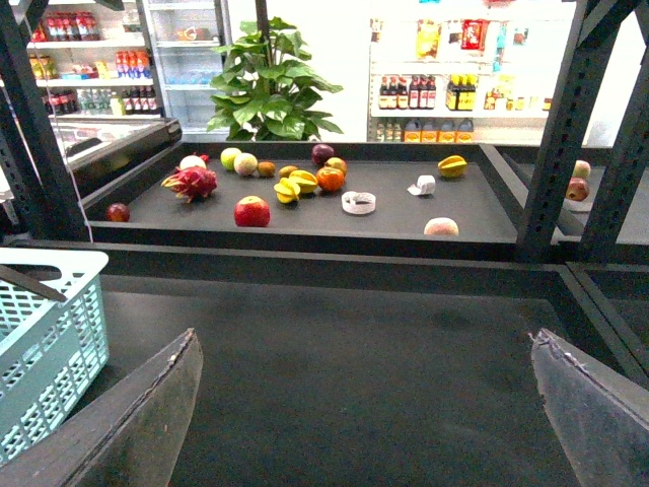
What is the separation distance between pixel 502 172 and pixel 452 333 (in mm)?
749

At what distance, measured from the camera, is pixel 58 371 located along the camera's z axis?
54.9 centimetres

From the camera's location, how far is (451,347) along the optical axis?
693 mm

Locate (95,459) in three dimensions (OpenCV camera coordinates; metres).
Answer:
(-0.035, 0.032, 0.061)

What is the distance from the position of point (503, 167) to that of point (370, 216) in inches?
19.83

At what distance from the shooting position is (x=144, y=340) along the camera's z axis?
720 millimetres

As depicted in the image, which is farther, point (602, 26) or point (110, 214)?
point (110, 214)

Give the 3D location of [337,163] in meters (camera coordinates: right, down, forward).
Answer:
(0.041, -0.291, 1.391)

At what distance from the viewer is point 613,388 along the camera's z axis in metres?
0.07

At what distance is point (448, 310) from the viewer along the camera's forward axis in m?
0.77

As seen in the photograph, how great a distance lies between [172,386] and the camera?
8.2 cm

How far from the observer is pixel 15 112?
2.551 ft

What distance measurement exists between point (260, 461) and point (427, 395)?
0.860 ft

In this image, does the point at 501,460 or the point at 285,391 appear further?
the point at 285,391

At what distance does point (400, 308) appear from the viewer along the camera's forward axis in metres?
0.78

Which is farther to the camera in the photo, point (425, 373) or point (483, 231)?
point (483, 231)

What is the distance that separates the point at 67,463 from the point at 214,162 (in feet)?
5.67
